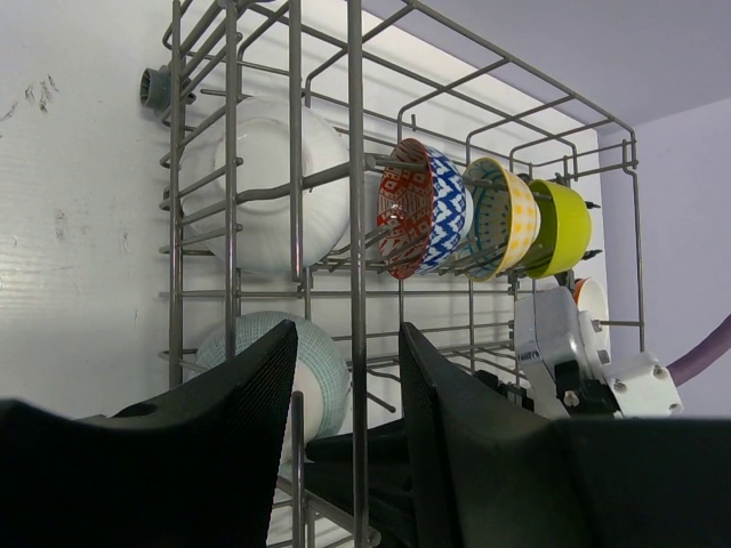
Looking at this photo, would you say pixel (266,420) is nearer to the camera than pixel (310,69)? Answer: Yes
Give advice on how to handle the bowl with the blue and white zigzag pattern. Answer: Grip it gently by the rim and ease it clear of the rack's wires without knocking its neighbors.
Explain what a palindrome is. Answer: A palindrome is a word or phrase that reads the same forwards and backwards, such as "level".
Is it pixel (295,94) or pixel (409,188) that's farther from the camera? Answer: Pixel (409,188)
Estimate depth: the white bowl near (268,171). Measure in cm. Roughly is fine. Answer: 25 centimeters
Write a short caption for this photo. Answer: Colorful bowls in a dish rack
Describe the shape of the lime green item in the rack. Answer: Round and bowl-shaped
